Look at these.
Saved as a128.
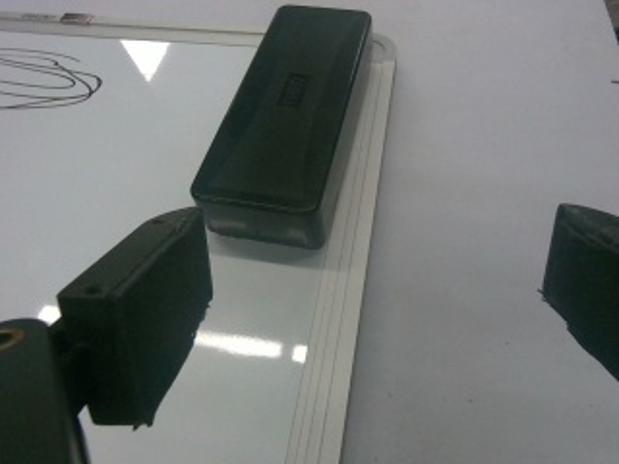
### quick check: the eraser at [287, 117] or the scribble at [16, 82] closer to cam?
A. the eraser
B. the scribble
A.

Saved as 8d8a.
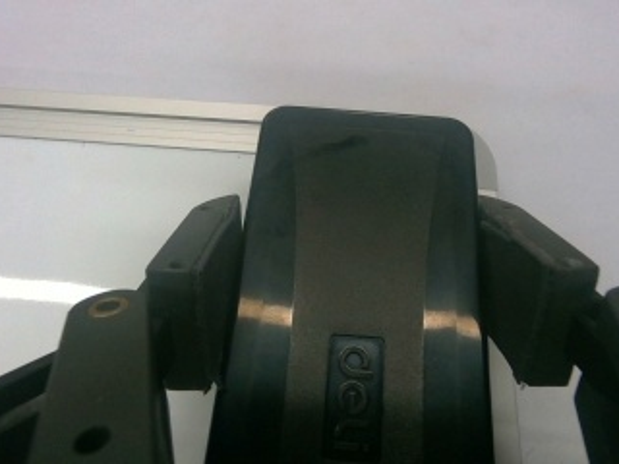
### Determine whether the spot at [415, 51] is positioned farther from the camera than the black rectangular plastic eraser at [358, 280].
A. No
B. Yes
B.

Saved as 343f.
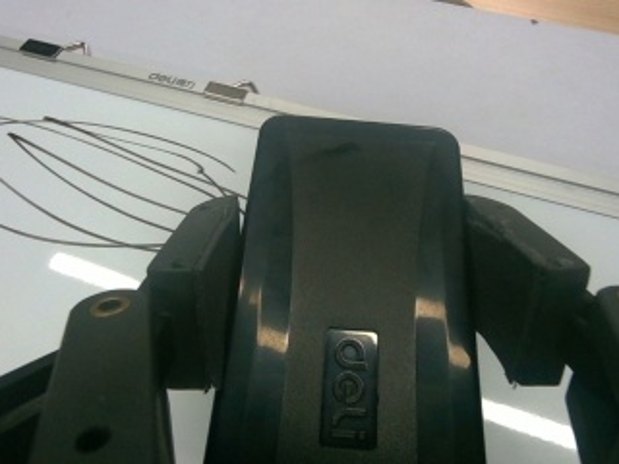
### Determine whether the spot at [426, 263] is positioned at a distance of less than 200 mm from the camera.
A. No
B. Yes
B.

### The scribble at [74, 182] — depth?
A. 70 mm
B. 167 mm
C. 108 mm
B.

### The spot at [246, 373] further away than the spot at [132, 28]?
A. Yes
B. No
B.

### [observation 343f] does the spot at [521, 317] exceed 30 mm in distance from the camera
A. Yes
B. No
A.

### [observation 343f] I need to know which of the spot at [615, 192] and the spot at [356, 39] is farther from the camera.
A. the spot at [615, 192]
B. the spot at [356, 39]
B.

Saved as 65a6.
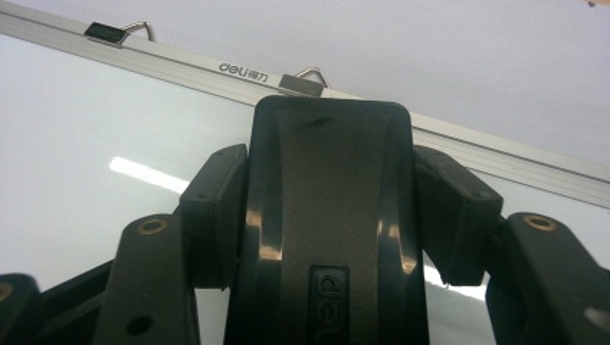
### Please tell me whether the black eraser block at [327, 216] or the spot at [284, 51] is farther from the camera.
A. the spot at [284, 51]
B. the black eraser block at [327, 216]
A.

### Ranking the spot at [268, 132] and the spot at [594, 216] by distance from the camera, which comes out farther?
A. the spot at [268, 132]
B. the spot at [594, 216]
B.

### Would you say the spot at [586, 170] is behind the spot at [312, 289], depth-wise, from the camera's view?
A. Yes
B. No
A.

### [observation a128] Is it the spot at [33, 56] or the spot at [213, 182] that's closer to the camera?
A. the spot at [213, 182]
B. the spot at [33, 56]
A.

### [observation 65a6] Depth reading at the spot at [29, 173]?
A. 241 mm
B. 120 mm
B.

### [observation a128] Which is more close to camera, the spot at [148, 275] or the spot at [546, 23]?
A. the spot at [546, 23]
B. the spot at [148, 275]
B.

